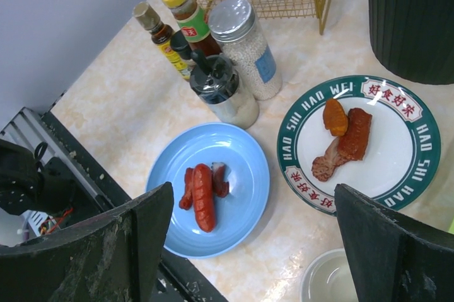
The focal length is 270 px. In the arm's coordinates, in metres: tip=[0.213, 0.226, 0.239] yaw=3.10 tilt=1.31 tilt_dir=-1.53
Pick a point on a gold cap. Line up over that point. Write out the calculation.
Gold cap: pixel (144, 12)
Spot straight below the gripper: (308, 240)
Error right in the picture ≈ -0.182 m
Error up in the picture ≈ 0.286 m
Picture right, in the arm's axes = (cos(yaw), sin(yaw)) = (cos(3.10), sin(3.10)) = (-0.999, 0.042)
Picture up, in the arm's axes = (-sin(yaw), cos(yaw)) = (-0.042, -0.999)
Move = error right × picture right + error up × picture up = -0.182 × (-0.999, 0.042) + 0.286 × (-0.042, -0.999) = (0.170, -0.293) m
Goal = tip + move = (0.213, 0.226) + (0.170, -0.293) = (0.383, -0.067) m
Length of the move = √(0.170² + (-0.293)²) = 0.339 m
Lined up before the move (within 0.02 m)? 0.339 ≥ 0.02, so no
